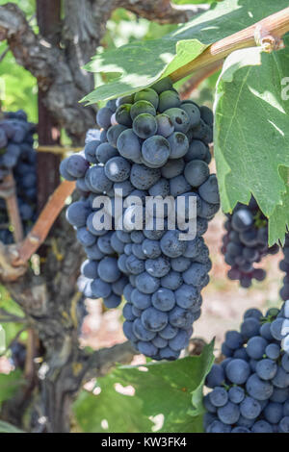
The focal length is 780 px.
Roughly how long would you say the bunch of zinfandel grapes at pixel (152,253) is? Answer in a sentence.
Lengthwise, the bunch of zinfandel grapes at pixel (152,253) comes in at around 0.172 m.
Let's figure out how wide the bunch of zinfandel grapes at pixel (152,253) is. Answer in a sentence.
The physical width of the bunch of zinfandel grapes at pixel (152,253) comes out to 0.097 m.
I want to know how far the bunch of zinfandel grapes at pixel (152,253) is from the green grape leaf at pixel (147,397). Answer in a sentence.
The bunch of zinfandel grapes at pixel (152,253) and the green grape leaf at pixel (147,397) sit about 0.137 m from each other.
